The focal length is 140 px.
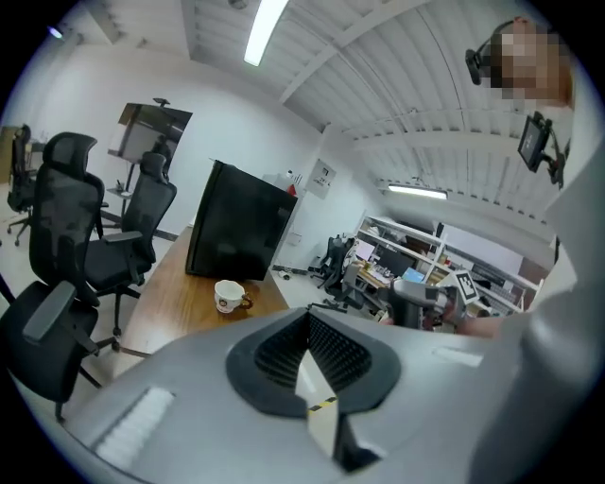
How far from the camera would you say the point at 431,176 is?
2.075 meters

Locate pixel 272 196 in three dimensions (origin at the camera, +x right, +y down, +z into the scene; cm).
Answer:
(-13.3, -18.1, 57.5)

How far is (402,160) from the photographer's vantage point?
2.217m

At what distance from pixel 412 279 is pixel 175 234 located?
362.9 centimetres

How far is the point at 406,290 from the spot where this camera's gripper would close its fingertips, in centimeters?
17.3

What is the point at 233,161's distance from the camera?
1.791 meters

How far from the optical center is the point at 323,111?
189.1 cm

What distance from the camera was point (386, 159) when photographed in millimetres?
2450

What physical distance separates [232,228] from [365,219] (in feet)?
11.570

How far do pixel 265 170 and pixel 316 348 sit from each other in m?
2.369

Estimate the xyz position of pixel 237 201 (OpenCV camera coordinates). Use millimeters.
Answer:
(-258, -146, 514)

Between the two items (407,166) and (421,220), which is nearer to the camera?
(407,166)

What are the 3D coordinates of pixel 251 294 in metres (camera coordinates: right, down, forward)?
(-0.240, 0.251, 0.608)

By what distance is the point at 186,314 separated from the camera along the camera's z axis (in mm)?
344

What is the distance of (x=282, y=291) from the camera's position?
6.707ft

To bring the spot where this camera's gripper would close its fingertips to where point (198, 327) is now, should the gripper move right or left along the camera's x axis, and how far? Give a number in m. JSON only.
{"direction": "left", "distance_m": 0.323}

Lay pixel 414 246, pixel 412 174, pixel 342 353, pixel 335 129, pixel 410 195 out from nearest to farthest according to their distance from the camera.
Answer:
pixel 342 353
pixel 335 129
pixel 412 174
pixel 410 195
pixel 414 246

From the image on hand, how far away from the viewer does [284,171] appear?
2214mm

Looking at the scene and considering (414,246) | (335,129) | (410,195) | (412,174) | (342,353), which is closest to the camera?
(342,353)

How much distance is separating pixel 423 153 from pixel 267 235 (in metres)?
2.702

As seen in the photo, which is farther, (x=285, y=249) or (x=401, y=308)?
(x=285, y=249)

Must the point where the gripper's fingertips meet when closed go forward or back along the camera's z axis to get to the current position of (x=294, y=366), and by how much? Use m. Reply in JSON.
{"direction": "back", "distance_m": 0.023}

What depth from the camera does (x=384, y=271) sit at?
232.3 centimetres

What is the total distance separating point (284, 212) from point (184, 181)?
6.356 ft

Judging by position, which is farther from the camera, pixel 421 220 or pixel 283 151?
pixel 421 220

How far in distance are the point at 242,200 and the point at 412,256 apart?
10.924 feet

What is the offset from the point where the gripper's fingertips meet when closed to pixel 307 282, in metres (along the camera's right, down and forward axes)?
(0.052, 0.781, 2.612)
